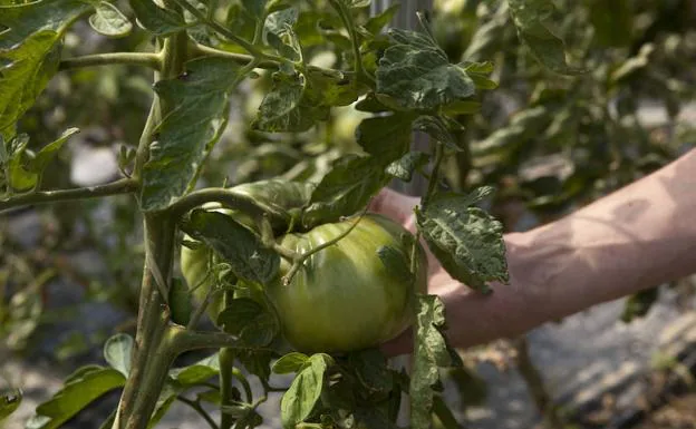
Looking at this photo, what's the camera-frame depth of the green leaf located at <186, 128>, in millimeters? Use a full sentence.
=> Measured from the camera, the green leaf located at <186, 128> is 817 millimeters away.
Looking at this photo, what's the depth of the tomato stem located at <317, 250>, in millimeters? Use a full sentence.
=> Measured from the camera, the tomato stem located at <317, 250> is 900 millimeters away.
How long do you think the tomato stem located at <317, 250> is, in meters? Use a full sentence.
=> The real-world length of the tomato stem located at <317, 250> comes to approximately 0.067 meters.
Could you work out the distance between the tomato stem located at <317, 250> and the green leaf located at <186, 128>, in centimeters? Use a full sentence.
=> Measured point to point, the tomato stem located at <317, 250> and the green leaf located at <186, 128> are 13.0 centimeters apart.
